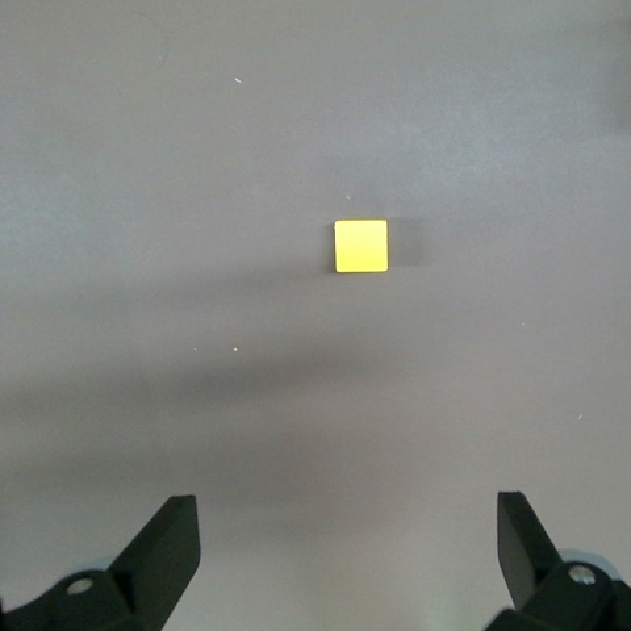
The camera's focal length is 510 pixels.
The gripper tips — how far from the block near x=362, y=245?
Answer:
34.6 centimetres
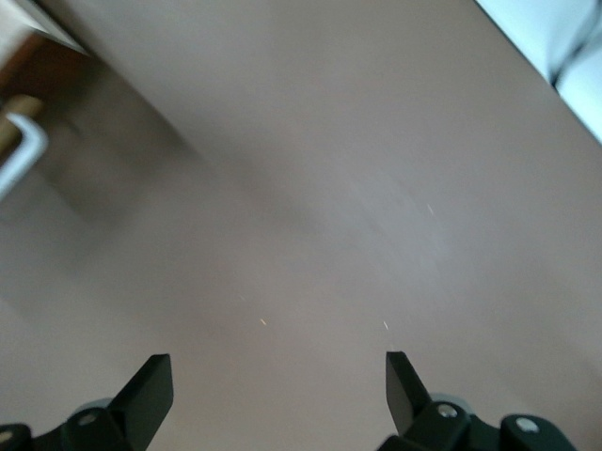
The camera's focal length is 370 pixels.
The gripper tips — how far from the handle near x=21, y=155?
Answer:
34.9 centimetres
